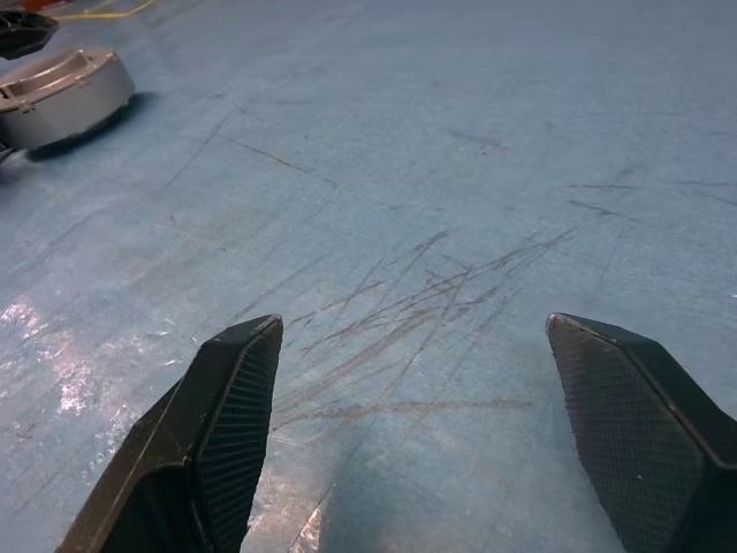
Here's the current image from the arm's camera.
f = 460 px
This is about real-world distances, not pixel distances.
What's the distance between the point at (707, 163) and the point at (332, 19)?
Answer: Somewhere around 0.299 meters.
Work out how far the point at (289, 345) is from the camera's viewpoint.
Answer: The depth is 0.141 meters.
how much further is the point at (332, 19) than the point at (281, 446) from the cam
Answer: That's about 0.239 meters.
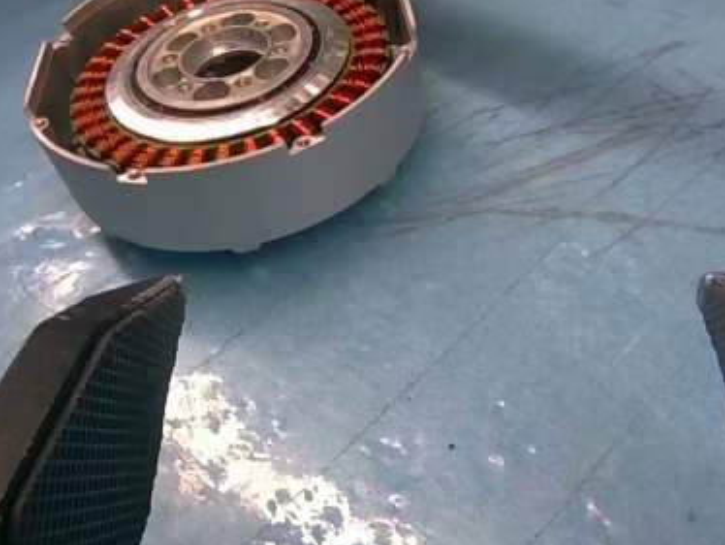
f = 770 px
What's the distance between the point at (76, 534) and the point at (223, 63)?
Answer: Somewhere around 0.137 meters.
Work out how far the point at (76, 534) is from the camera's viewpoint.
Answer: The depth is 0.072 meters.
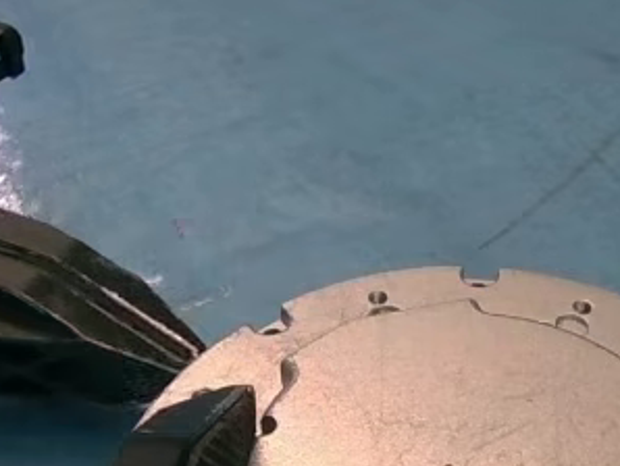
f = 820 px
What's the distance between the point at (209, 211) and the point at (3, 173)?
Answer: Somewhere around 0.062 meters.
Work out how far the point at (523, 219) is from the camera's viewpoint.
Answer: The depth is 0.197 meters.
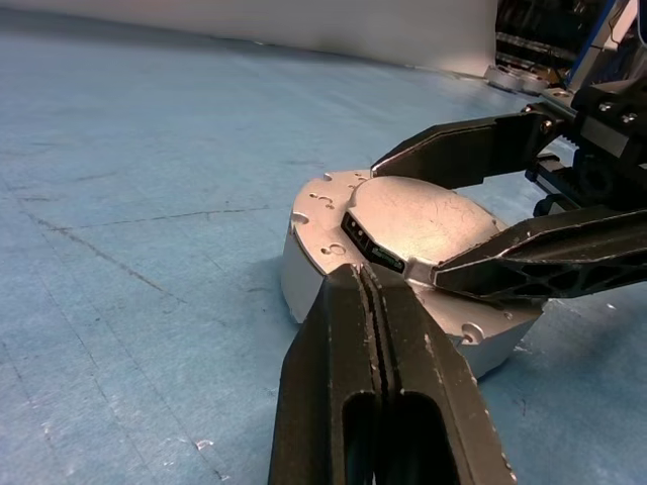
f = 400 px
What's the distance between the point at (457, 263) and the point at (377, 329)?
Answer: Somewhere around 0.055 meters.
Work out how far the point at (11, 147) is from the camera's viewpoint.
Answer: The depth is 0.202 meters.
